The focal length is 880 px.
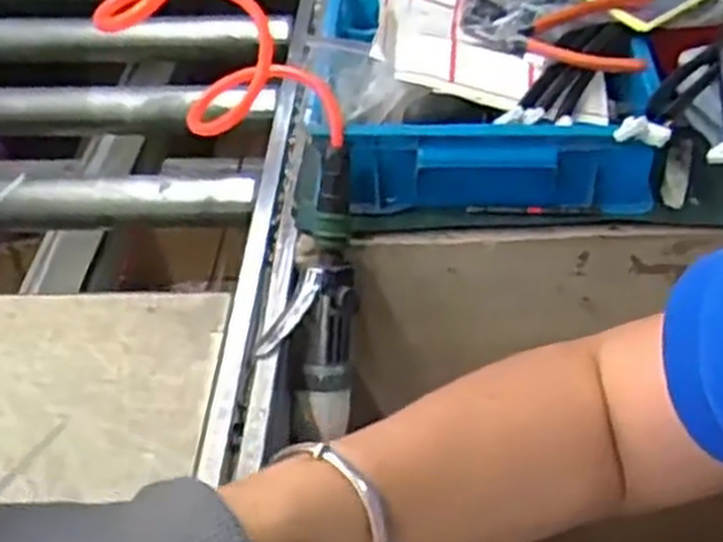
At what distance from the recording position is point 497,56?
0.703 metres

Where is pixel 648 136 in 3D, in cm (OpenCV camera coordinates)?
(20.6, -9.6, 61.6)

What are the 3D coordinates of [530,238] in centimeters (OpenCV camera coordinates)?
(13.1, -2.5, 67.3)

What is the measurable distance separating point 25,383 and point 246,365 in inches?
5.80

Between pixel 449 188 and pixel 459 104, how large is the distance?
0.212 ft

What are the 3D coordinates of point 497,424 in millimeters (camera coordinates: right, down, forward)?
(55, 63, 357)

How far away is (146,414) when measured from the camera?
592 millimetres

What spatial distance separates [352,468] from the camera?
1.034ft

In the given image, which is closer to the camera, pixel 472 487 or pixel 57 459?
pixel 472 487

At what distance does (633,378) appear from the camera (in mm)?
389

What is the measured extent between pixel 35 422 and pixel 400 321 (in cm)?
28.8

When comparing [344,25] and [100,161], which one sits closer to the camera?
[344,25]

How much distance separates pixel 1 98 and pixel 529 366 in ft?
2.328

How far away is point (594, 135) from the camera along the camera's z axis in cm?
62.7

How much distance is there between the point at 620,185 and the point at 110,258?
0.766m

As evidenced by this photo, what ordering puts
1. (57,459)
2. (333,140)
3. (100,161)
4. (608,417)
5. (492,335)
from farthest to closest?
(100,161), (492,335), (333,140), (57,459), (608,417)

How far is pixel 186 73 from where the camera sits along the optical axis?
1063 millimetres

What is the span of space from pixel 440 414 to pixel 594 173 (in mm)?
363

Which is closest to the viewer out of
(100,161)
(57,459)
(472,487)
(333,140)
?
(472,487)

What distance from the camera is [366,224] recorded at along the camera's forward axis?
708 millimetres

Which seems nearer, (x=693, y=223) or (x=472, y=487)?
(x=472, y=487)

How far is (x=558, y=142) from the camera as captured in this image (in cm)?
63.7

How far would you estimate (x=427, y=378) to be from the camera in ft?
2.545
